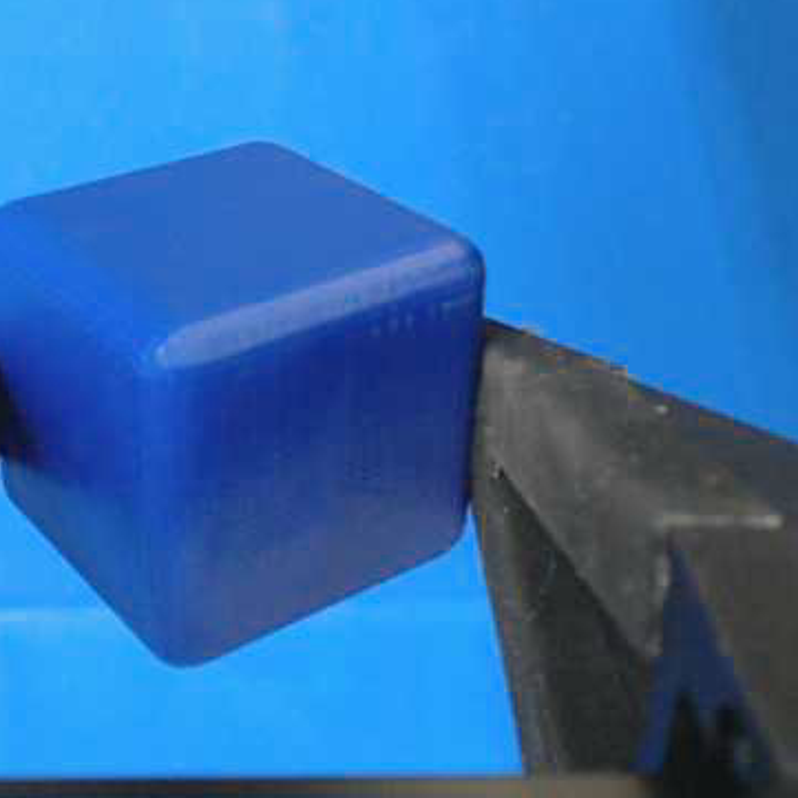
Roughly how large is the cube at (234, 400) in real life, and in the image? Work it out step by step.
Real size ≈ 5.0 cm
Opposite edges: (8, 457), (480, 340)
Size in the image = sqrt((480 - 8)^2 + (457 - 340)^2) = 486 px
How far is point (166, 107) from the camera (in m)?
0.43
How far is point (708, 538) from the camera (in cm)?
8.7
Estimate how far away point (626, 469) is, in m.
0.10
